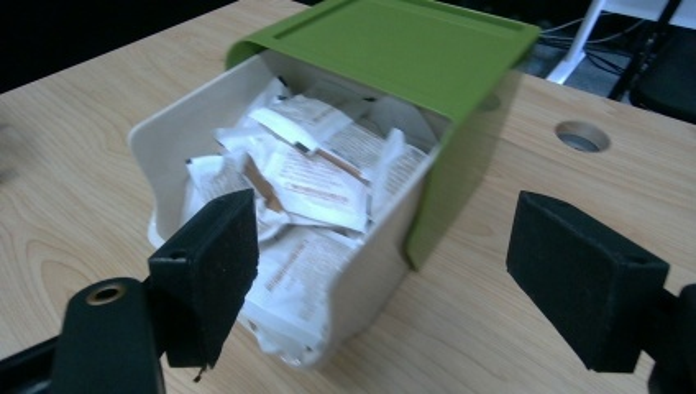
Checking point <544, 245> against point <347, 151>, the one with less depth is point <544, 245>.
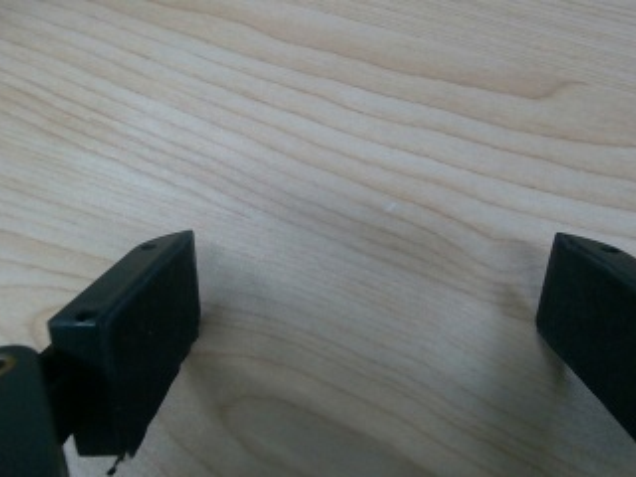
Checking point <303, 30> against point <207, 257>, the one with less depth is point <207, 257>.
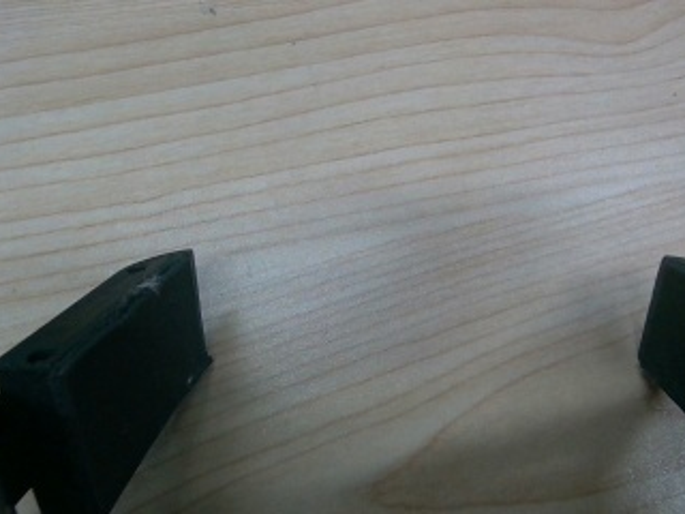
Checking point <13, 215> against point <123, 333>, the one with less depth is point <123, 333>.
